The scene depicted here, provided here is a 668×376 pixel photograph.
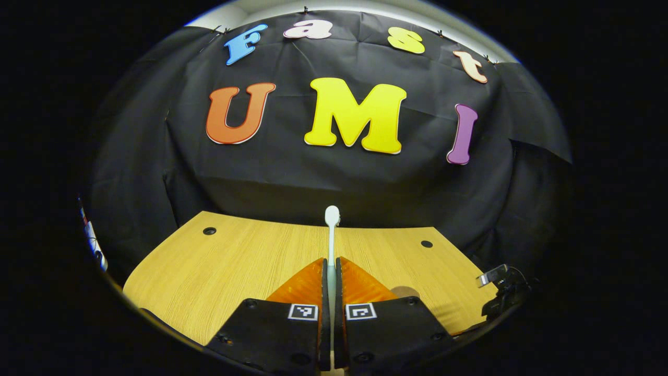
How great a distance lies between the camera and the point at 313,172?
53.6 cm

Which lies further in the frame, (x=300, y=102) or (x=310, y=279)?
(x=300, y=102)

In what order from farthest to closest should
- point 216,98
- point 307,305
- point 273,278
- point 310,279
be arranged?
point 216,98 > point 273,278 > point 310,279 > point 307,305

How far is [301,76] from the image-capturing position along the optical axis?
1.481 feet

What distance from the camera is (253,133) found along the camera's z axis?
49.0 centimetres

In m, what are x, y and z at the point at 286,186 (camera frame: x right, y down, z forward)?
(-0.156, -0.012, 0.539)

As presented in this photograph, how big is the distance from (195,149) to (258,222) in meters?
0.416

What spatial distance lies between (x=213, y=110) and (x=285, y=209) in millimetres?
535

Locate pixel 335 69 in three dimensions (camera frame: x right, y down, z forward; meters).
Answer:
(0.009, -0.485, 0.441)

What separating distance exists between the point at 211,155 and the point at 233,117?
179 mm

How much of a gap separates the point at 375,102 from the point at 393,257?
22.29 inches

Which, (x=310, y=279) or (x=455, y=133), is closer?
(x=310, y=279)

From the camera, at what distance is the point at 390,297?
0.075 meters

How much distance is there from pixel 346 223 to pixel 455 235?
0.558 meters

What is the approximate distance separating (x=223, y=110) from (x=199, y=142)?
0.164 metres

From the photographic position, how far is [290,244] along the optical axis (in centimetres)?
45.0

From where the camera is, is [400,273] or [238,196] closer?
[400,273]

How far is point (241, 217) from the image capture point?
0.561 m

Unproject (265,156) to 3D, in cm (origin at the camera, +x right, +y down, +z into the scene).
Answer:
(-22.5, -12.5, 51.0)

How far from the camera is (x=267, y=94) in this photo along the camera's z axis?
465 millimetres

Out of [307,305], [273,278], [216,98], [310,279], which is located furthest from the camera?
[216,98]

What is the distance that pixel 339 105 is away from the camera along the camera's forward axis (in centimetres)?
47.9

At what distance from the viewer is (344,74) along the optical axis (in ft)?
1.462
